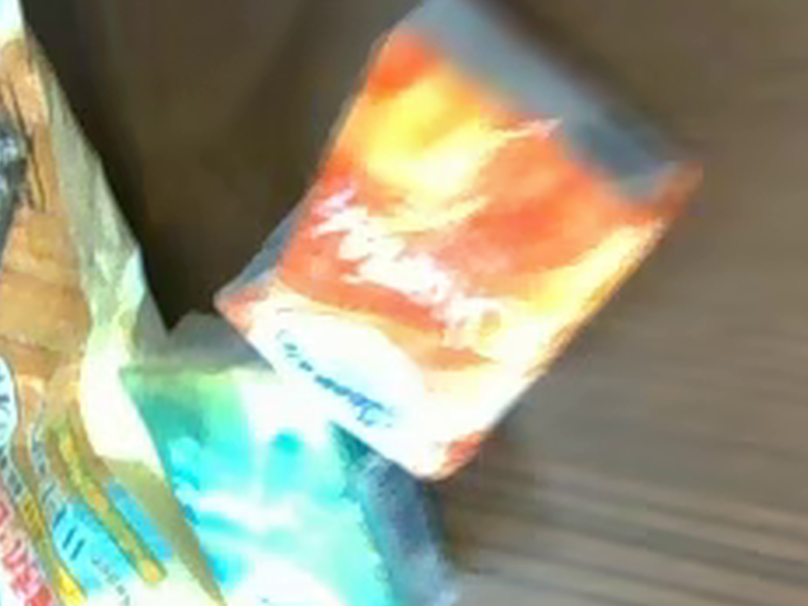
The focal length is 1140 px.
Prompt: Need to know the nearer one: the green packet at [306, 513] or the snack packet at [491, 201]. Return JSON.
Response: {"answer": "snack packet"}

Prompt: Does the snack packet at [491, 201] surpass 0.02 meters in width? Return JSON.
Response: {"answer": true}

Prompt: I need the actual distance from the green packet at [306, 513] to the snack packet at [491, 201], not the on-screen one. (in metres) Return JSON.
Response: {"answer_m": 0.090}

